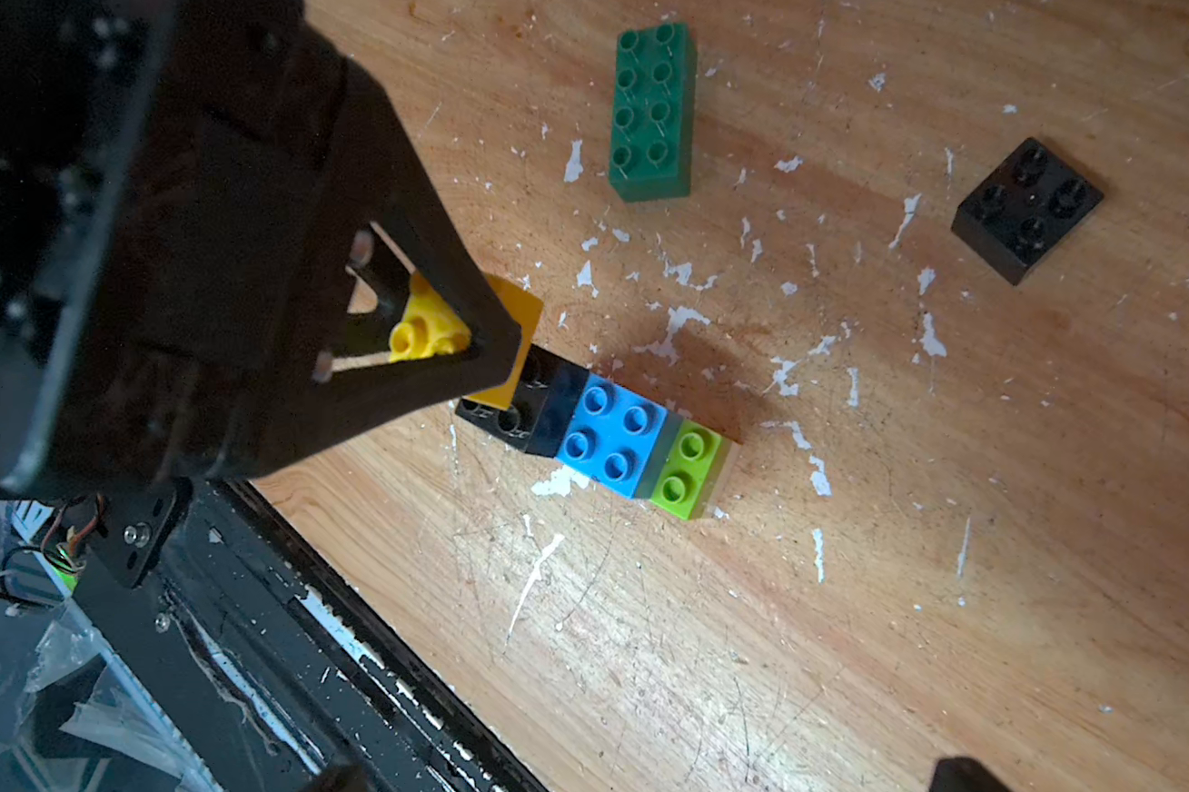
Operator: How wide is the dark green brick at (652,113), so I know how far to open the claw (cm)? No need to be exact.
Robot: 3
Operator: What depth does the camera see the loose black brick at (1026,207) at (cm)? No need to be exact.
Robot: 21
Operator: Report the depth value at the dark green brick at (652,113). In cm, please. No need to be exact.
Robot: 26
